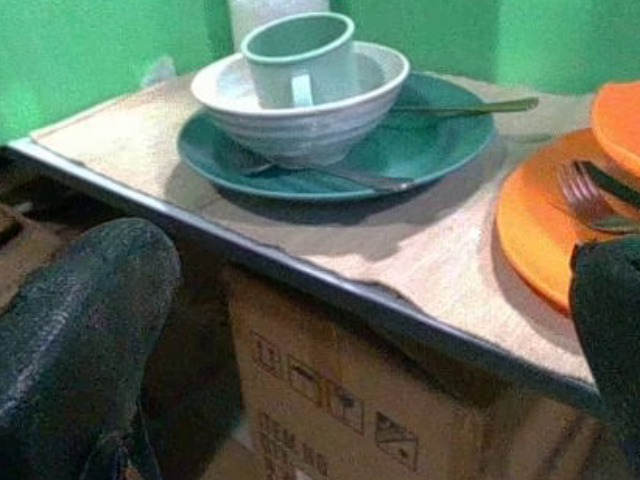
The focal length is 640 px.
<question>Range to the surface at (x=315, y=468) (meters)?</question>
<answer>It's roughly 0.743 meters from the lens.</answer>
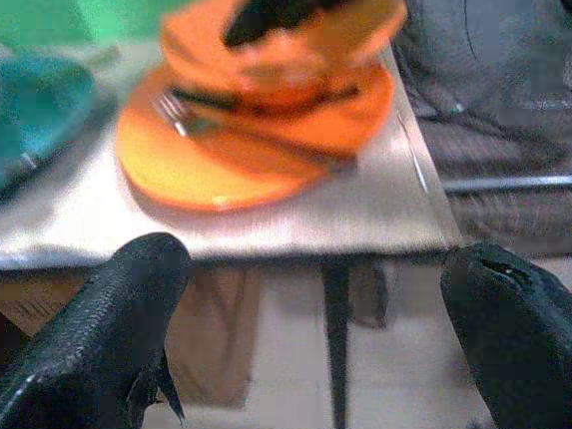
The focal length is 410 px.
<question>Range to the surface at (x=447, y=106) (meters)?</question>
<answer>It's roughly 0.699 meters from the lens.</answer>
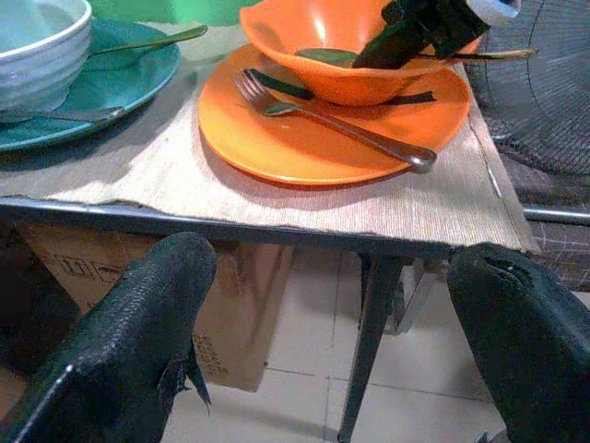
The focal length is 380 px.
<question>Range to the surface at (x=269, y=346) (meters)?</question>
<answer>It's roughly 0.836 meters from the lens.</answer>
